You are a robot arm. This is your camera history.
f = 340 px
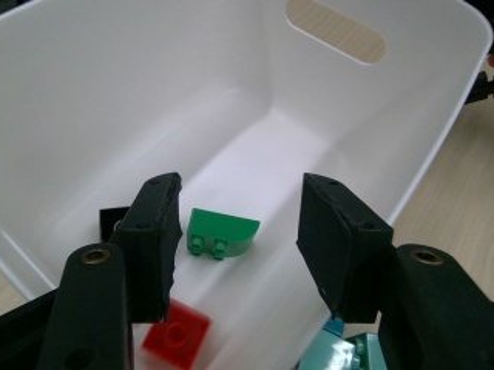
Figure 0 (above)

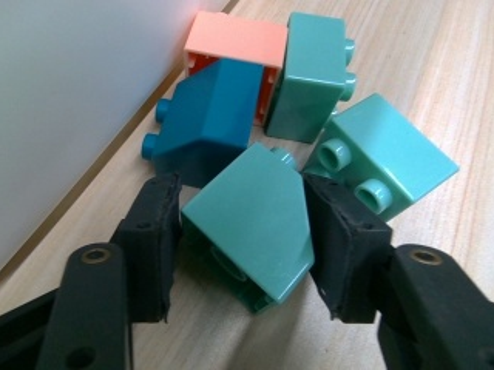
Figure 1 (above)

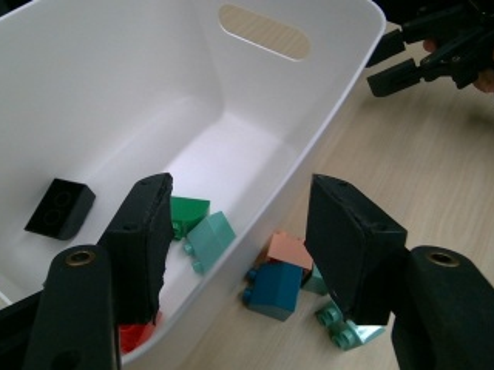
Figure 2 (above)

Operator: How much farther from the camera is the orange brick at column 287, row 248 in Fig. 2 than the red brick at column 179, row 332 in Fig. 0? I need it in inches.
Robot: 1.5 inches.
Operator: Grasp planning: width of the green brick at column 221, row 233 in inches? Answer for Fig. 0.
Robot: 1.8 inches.
